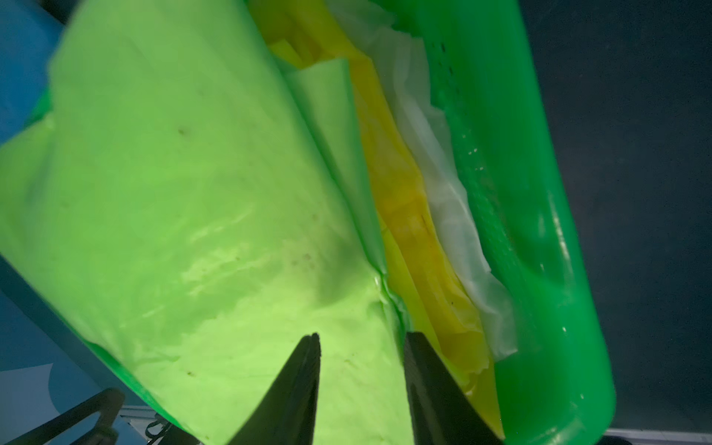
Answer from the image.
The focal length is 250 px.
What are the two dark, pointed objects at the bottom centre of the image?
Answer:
They are the fingers of a gripper.
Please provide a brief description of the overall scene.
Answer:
A green plastic container holds thin, sheet-like materials in lime green, yellow and translucent white. Two dark gripper fingers reach in from the bottom of the view, over the lime-green material. The area to the right of the container is dark, and bluish surfaces are visible at the left.
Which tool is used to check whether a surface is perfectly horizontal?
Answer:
A spirit level
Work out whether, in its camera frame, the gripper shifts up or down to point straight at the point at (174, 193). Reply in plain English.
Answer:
It's up.
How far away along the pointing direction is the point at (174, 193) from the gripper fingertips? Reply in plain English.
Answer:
I'd say 22 mm.
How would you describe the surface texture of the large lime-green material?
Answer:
It is smooth and slightly shiny, with soft wrinkles and folds.
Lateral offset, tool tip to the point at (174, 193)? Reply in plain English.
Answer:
Approximately 71 mm to the left.
